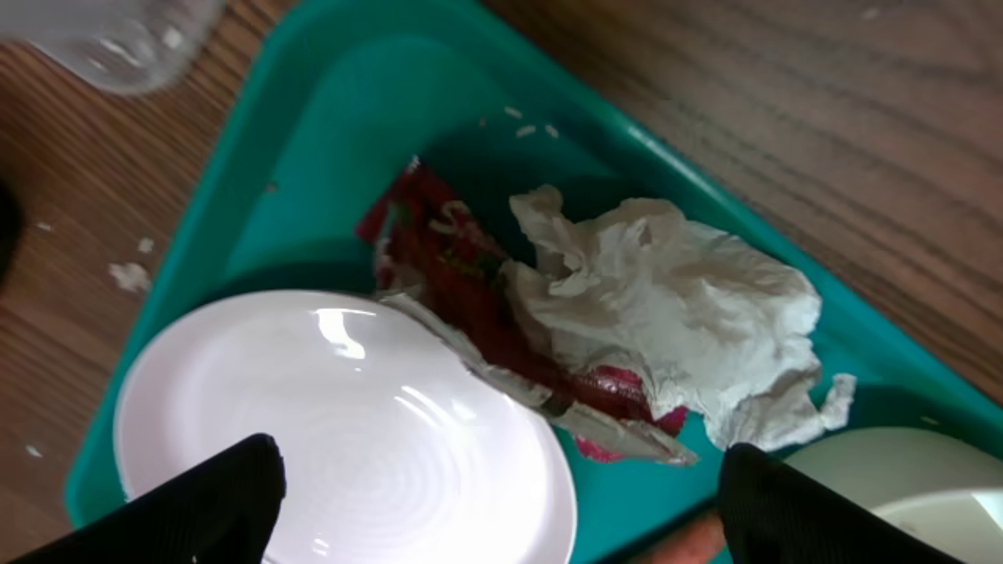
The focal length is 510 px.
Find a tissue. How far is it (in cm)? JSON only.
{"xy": [649, 296], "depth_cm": 14.0}
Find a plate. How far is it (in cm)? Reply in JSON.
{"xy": [430, 475], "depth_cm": 21.5}
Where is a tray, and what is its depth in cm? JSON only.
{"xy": [381, 72], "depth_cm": 16.1}
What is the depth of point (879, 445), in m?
0.17
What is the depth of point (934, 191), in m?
0.16
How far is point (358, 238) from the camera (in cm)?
18.3
